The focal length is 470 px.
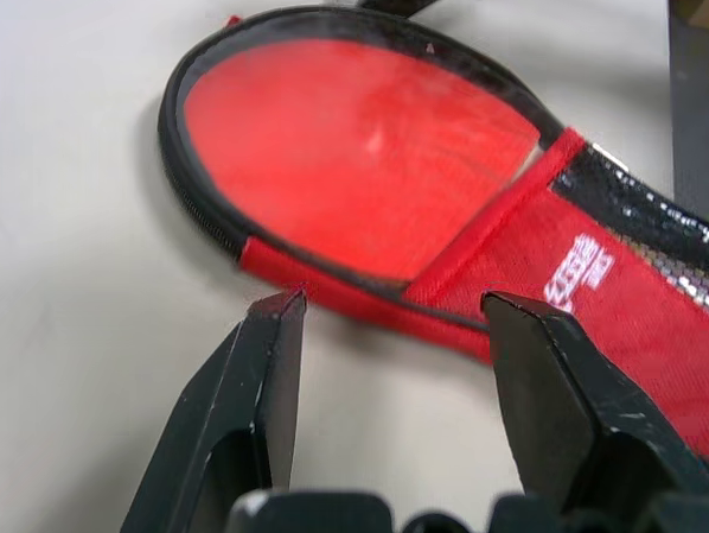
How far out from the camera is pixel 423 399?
137 mm

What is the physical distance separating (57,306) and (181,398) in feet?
0.30

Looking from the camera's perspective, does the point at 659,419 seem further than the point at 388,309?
No

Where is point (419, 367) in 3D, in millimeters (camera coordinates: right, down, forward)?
(20, 31, 143)

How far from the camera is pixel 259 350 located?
7.1 cm

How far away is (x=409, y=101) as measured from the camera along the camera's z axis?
0.694 ft

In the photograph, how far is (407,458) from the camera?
0.13 meters

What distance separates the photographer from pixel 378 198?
0.18 metres

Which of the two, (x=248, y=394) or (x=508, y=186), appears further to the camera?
(x=508, y=186)

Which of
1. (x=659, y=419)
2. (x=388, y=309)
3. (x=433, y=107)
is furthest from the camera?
(x=433, y=107)

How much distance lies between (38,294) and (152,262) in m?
0.03

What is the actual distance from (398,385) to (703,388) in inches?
4.02

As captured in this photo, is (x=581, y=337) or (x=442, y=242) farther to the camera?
(x=442, y=242)

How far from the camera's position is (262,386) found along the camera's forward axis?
0.07 m

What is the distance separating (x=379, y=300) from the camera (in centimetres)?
14.1

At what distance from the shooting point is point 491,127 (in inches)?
8.39

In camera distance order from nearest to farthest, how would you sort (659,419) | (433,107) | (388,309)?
(659,419)
(388,309)
(433,107)

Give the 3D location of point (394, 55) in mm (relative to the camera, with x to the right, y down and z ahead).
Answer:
(19, -103, 226)

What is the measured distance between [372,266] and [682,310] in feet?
0.37

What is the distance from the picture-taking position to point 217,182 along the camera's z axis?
15.5 centimetres

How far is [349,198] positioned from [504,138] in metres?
0.09

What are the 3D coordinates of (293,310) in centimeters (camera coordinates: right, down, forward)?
(-1.1, 0.8, 8.8)

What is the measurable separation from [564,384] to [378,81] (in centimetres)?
18.0
